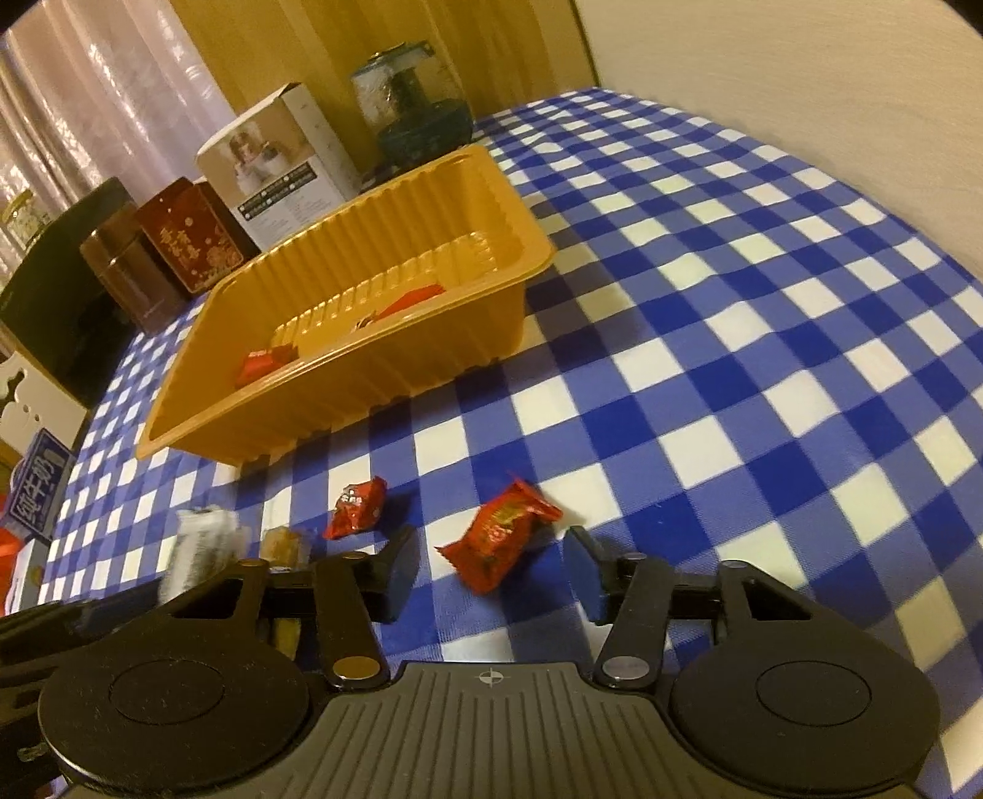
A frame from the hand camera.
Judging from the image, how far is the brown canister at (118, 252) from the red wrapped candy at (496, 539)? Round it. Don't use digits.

Sixty-five centimetres.

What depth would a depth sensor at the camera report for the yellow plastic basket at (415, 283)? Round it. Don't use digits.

Thirty-three centimetres.

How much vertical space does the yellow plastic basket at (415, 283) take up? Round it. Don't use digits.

Six centimetres.

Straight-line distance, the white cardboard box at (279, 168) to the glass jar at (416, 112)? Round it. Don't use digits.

Seventeen centimetres.

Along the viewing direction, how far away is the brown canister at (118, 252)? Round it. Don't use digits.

Forty-four centimetres.

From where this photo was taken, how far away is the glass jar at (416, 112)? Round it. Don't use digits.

Forty-four centimetres.

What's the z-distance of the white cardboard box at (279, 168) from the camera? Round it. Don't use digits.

Forty-three centimetres.

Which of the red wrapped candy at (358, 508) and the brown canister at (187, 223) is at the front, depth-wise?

The red wrapped candy.

